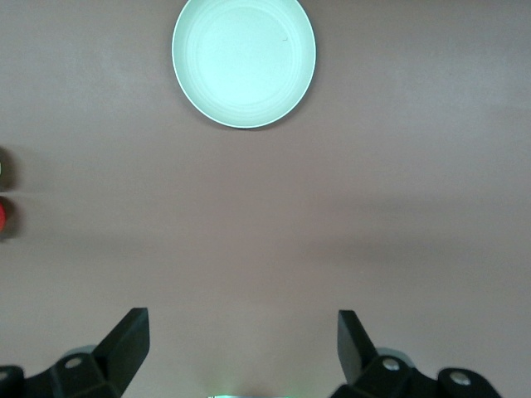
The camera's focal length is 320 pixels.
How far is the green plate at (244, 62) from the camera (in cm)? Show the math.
Actual span ≈ 22.5 cm
Opposite edges: (172, 64), (314, 64)
Span in the image = 314 - 172 = 142 px
Depth = focal length × actual span / span in the image = 320 × 22.5 / 142 = 50.7 cm
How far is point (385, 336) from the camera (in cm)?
64.4
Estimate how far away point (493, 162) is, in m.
0.57
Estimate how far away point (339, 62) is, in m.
0.53
